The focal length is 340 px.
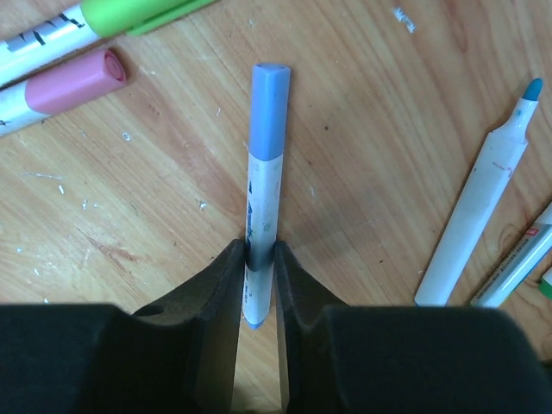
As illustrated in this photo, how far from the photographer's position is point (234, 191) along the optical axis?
5.40 inches

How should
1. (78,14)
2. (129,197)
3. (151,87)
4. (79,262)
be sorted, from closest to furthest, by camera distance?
(78,14), (151,87), (129,197), (79,262)

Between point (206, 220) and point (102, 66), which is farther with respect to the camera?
point (206, 220)

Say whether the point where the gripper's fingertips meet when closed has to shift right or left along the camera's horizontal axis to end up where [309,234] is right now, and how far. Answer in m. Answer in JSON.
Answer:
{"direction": "right", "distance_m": 0.022}

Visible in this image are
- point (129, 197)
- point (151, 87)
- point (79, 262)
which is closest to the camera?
point (151, 87)

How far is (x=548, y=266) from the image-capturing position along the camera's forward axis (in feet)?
0.509

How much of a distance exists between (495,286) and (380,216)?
0.216ft

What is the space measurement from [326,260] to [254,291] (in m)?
0.036

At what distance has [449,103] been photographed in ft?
0.381

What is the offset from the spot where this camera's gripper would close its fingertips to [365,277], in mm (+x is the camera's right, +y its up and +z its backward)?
(50, -15, -12)

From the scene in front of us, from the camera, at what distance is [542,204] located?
0.137m

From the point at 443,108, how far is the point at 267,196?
0.070 m

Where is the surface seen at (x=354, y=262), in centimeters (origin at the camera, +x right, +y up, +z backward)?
(3.8, -2.7, -15.6)

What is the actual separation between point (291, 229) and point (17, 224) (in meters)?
0.122

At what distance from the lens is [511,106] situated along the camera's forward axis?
0.116 m

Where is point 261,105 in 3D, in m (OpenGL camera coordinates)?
(-0.004, 0.032, -0.109)

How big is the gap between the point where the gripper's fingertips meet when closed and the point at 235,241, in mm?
12

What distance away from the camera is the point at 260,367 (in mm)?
202

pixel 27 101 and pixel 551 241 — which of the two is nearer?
pixel 27 101

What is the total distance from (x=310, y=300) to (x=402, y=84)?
0.260ft

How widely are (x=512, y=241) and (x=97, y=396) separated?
0.557ft

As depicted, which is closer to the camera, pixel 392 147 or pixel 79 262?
pixel 392 147

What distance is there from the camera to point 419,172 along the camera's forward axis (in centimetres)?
13.1

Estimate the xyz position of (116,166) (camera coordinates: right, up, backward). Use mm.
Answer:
(-62, 15, -132)

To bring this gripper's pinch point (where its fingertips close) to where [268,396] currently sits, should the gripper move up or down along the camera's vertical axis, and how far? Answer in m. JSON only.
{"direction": "down", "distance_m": 0.106}

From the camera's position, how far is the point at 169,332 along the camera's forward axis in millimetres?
43

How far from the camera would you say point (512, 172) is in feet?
0.385
